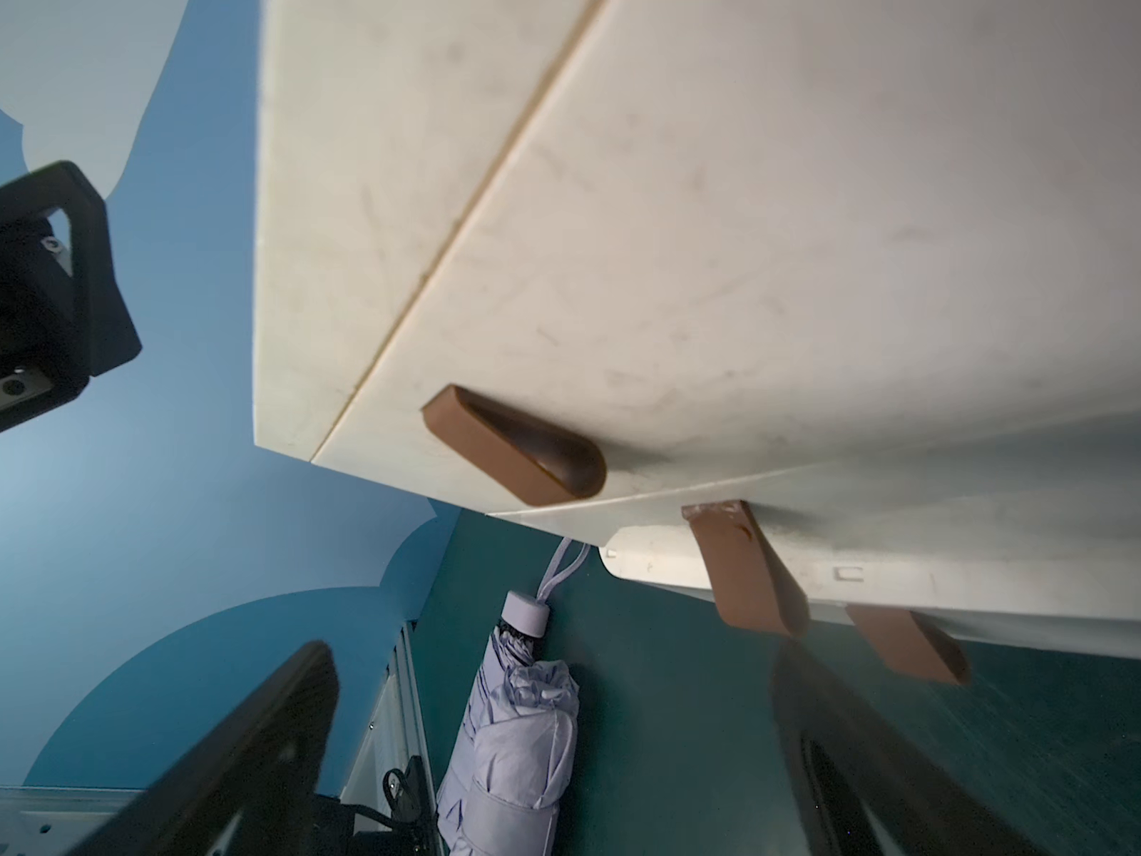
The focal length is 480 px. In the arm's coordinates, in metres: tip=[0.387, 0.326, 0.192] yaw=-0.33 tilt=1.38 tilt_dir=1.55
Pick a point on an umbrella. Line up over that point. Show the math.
Umbrella: pixel (508, 774)
Spot straight below the gripper: (971, 777)
Error right in the picture ≈ -0.242 m
Error up in the picture ≈ 0.023 m
Picture right, in the arm's axes = (cos(yaw), sin(yaw)) = (cos(-0.33), sin(-0.33)) = (0.946, -0.324)
Picture up, in the arm's axes = (-sin(yaw), cos(yaw)) = (0.324, 0.946)
Move = error right × picture right + error up × picture up = -0.242 × (0.946, -0.324) + 0.023 × (0.324, 0.946) = (-0.221, 0.100) m
New position = tip + move = (0.387, 0.326) + (-0.221, 0.100) = (0.166, 0.426) m
Length of the move = √((-0.221)² + 0.100²) = 0.243 m
Lined up already (within 0.02 m)? 0.243 ≥ 0.02, so no
